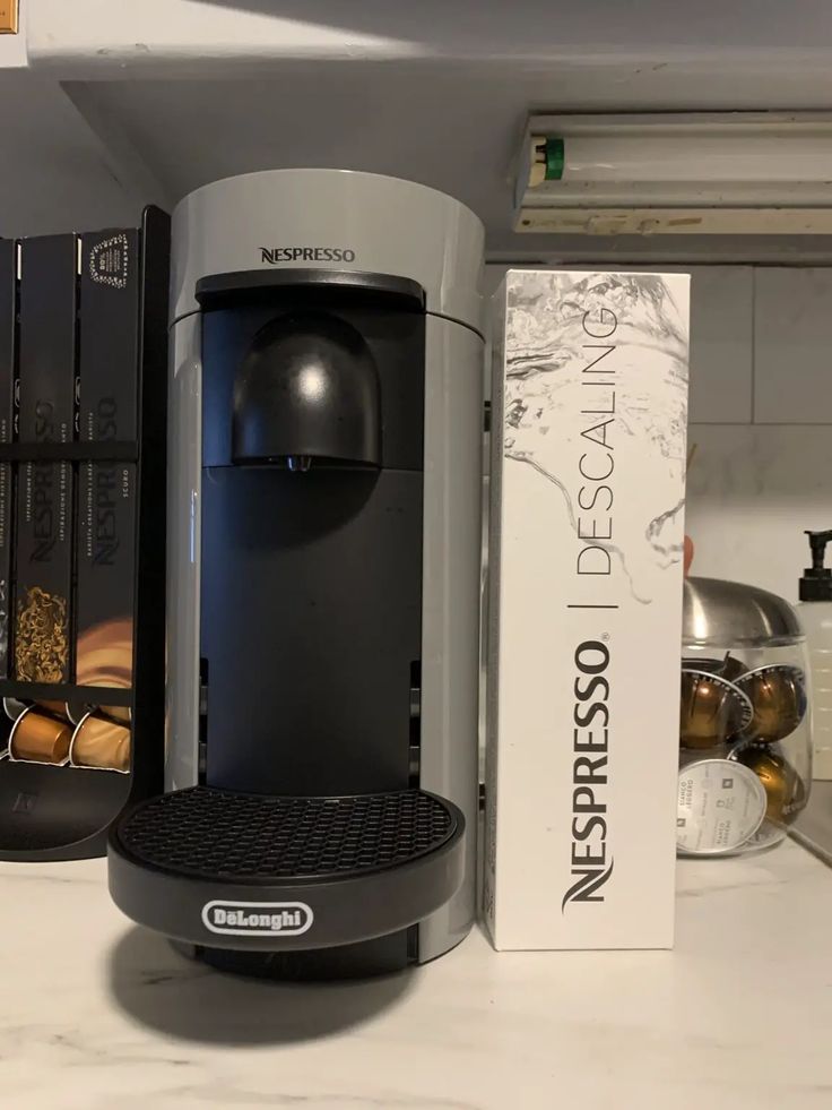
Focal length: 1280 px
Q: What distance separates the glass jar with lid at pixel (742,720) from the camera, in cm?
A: About 75.1 centimetres.
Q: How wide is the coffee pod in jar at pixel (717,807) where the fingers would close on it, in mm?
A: 58 millimetres or so.
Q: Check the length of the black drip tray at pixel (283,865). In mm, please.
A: Around 151 millimetres, longest side.
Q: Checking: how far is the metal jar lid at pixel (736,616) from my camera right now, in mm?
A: Depth: 768 millimetres.
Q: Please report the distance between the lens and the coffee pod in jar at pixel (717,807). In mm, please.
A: Its depth is about 733 millimetres.
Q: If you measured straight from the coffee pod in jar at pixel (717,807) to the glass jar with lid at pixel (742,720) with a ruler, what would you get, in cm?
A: It comes to 5.4 centimetres.
